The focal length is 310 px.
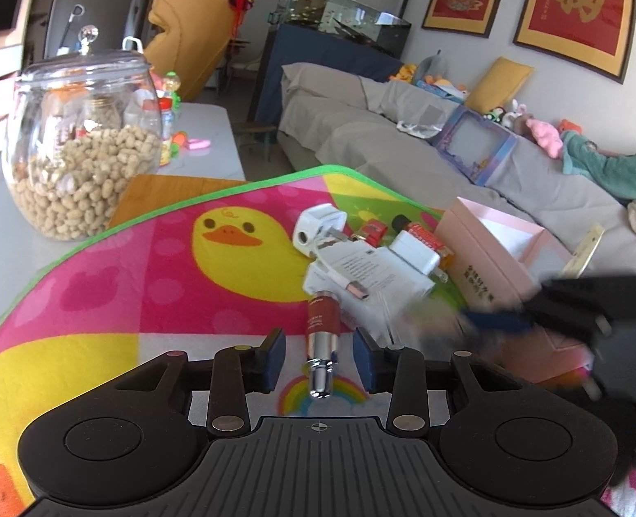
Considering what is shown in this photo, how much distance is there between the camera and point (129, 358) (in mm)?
134

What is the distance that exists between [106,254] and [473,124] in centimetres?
145.9

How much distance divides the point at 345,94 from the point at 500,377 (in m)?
2.018

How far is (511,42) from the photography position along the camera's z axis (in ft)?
3.670

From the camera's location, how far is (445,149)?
1308 millimetres

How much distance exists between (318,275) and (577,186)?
110.8cm

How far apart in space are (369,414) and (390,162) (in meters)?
0.938

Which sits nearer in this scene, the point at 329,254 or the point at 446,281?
the point at 329,254

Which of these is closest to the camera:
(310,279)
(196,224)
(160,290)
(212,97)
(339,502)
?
(339,502)

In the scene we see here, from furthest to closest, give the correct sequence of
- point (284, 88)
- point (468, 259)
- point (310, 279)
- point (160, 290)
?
point (284, 88)
point (468, 259)
point (310, 279)
point (160, 290)

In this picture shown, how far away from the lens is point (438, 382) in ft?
0.289

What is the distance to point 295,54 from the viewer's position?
1.719 meters

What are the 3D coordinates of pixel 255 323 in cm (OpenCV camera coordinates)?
(-3.9, 4.0, 18.3)

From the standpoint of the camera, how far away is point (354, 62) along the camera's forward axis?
184.4cm

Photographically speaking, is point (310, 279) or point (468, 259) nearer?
point (310, 279)

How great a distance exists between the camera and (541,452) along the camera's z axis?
1.60 inches

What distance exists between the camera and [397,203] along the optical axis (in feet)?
1.328

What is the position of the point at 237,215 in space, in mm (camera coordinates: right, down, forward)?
(-74, -40, 274)

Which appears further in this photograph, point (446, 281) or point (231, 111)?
point (231, 111)

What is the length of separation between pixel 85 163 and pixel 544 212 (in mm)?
1291

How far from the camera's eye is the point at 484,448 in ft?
0.156

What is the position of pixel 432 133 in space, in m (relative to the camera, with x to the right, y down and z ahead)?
(0.563, -0.611, 1.347)

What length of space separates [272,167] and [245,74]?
7.952ft
